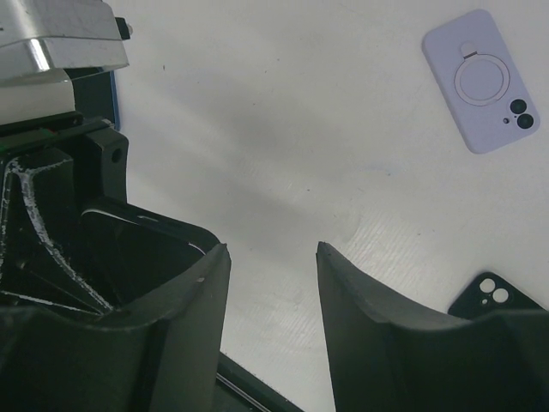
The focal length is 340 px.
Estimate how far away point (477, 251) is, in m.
0.38
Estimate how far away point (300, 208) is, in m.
0.41
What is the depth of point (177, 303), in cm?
8.2
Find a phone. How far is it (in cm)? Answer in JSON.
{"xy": [491, 105], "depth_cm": 36.5}
